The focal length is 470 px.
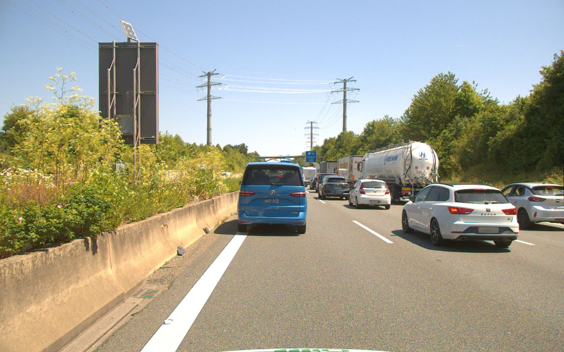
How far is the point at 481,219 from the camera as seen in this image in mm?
10151

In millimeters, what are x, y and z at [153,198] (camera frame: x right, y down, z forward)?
(-2396, 430, 8551)

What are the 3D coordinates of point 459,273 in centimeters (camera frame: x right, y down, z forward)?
(281, 156, 771)

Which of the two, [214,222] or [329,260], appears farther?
[214,222]

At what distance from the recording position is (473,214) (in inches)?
401

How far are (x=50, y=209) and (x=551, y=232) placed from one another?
46.0 ft

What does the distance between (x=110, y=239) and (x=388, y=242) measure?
709cm

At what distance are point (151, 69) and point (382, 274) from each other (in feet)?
20.9

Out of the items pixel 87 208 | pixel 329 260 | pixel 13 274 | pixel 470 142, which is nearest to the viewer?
pixel 13 274

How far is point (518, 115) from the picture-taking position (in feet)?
140

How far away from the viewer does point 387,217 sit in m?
18.8

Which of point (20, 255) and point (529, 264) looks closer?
point (20, 255)

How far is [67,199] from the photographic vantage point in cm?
487

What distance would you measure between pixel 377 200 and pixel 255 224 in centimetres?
1267

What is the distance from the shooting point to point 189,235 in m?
10.5

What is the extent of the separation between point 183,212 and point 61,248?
5.63 m

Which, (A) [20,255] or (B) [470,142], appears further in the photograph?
(B) [470,142]

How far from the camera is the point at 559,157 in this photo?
34.1 metres

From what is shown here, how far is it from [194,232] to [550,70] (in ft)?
120

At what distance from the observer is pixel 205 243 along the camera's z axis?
10.7m

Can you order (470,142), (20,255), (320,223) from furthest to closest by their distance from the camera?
(470,142)
(320,223)
(20,255)

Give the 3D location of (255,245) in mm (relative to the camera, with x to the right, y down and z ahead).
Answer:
(-698, 1544, 10528)

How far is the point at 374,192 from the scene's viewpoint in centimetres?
2422
